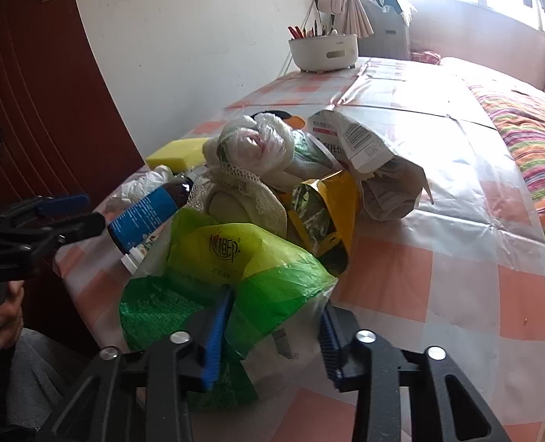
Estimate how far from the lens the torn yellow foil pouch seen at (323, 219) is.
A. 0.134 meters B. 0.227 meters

A

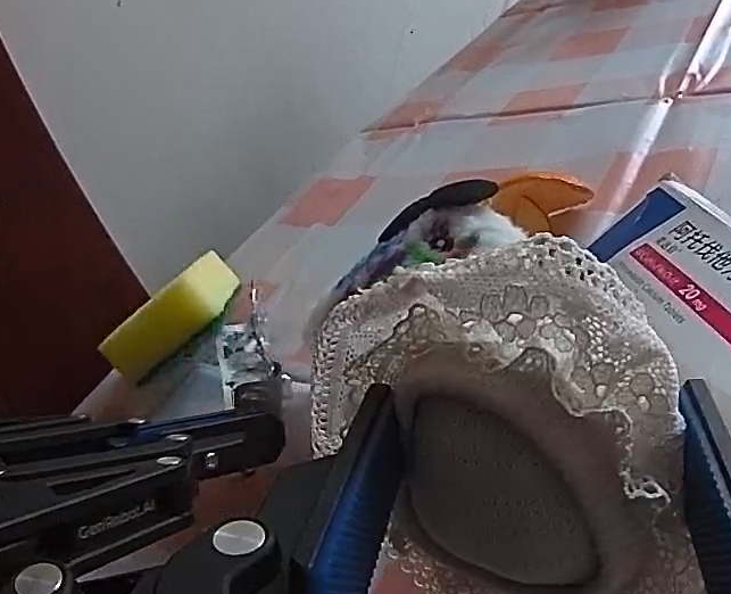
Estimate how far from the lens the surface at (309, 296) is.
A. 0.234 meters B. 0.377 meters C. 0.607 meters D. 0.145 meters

B

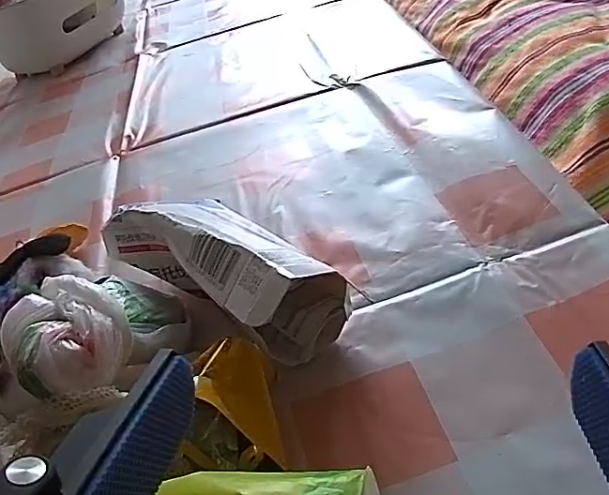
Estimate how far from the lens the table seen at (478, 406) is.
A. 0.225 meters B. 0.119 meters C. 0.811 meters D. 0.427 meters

A

